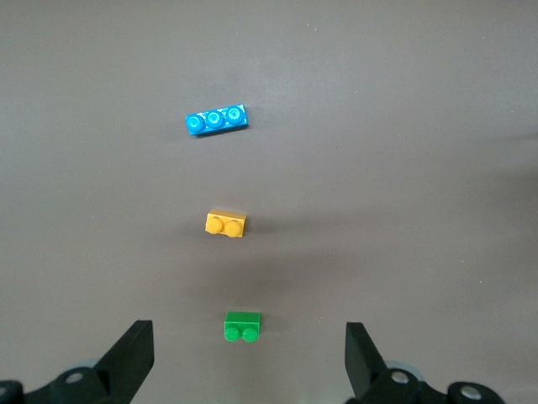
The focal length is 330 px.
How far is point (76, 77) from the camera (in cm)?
53.8
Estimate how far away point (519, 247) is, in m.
0.592
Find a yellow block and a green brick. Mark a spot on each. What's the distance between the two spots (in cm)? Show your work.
Yellow block: at (221, 222), depth ≈ 54.0 cm
Green brick: at (239, 323), depth ≈ 58.2 cm
Offset across the image ≈ 18.5 cm
Depth offset = 58.2 − 54.0 = 4.2 cm
Total distance = √(offset across the image² + depth offset²) = √(18.5² + 4.2²) = 19.0 cm
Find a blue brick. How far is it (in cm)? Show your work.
Position in the image: (229, 118)
Edge pixels: (187, 126), (246, 114)
Apparent size = √((246 − 187)² + (126 − 114)²) = 60 px
Actual size ≈ 9.4 cm
Distance = focal length × actual size / apparent size = 330 × 9.4 / 60 = 51.7 cm
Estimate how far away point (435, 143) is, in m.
0.558
